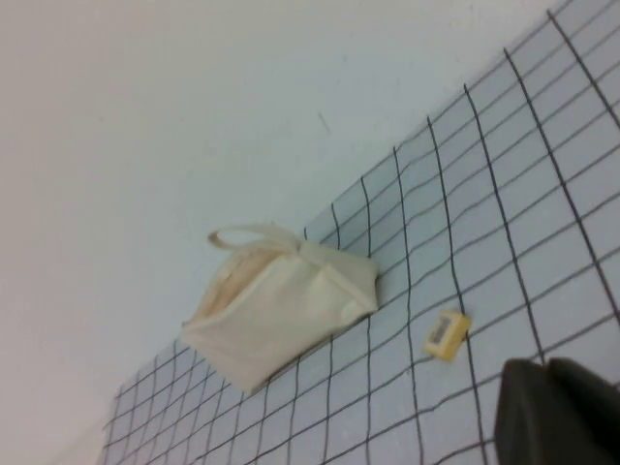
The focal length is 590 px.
Input: Tell me the distance from the viewpoint to the eraser at (x=446, y=335). Report lengths in centimeters. Reply in plain English.
Output: It's 42.0 centimeters away.
Input: Which is further into the scene, the surface at (x=438, y=368) or the case at (x=281, y=315)? Reply in plain English.
Output: The case at (x=281, y=315), by depth.
Input: Looking at this photo, what's the depth of the surface at (x=323, y=99)? Report lengths in centimeters. Reply in plain English.
Output: Roughly 62.5 centimeters.
Input: Kindly provide the distance between the case at (x=281, y=315) and the eraser at (x=446, y=335). Report lengths in centimeters. Reply in plain English.
Output: It's about 15.7 centimeters.
Input: How far does the camera sit from the surface at (x=441, y=444)? Report lengths in centimeters. Reply in plain English.
Output: 38.3 centimeters, roughly.
Input: How long would a straight line from the surface at (x=441, y=444) to the surface at (x=323, y=99) be? Report lengths in centimeters. Reply in plain English.
Output: That's roughly 38.0 centimeters.
